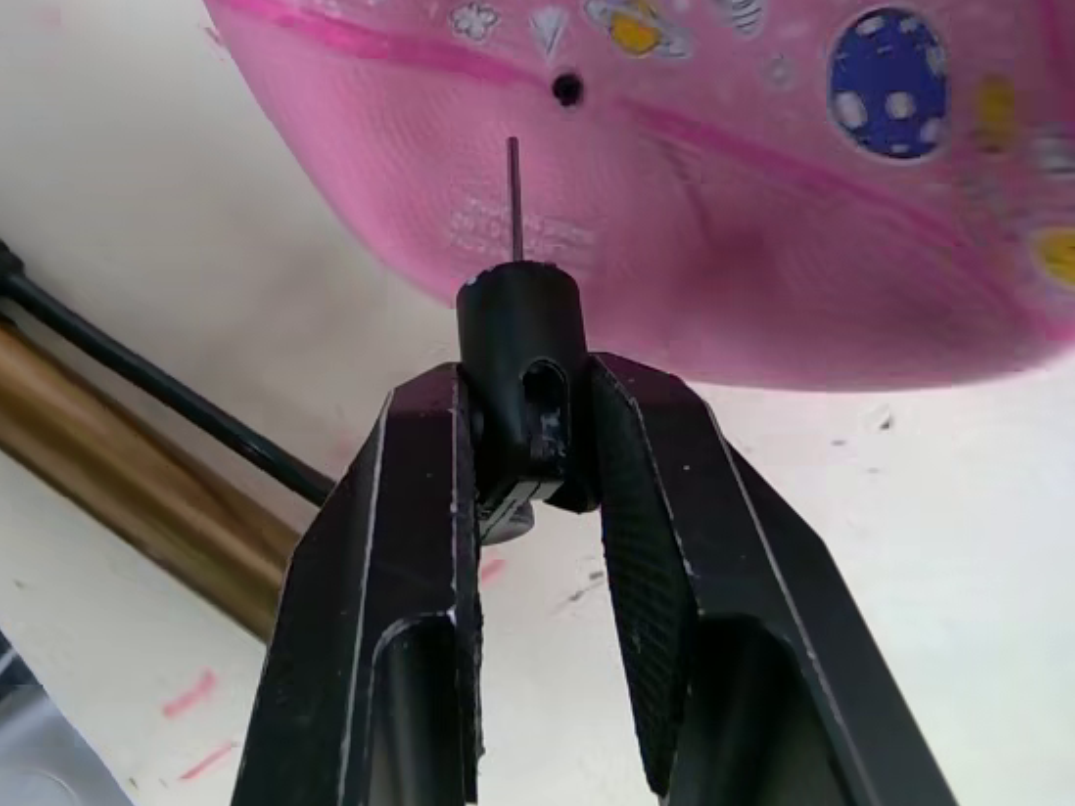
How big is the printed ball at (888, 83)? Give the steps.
Actual span ≈ 2.0 cm
Opposite edges: (888, 8), (888, 157)
Span in pixels = 157 − 8 = 149 px
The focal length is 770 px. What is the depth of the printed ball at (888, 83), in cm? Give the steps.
Depth = focal length × actual span ÷ span in pixels = 770 × 2.0 ÷ 149 = 10.3 cm
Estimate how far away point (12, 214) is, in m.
0.226
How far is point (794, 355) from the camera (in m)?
0.120
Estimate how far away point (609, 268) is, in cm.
14.1
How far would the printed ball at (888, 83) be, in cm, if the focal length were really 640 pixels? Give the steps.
Depth = focal length × actual span ÷ span in pixels = 640 × 2.0 ÷ 149 = 8.6 cm
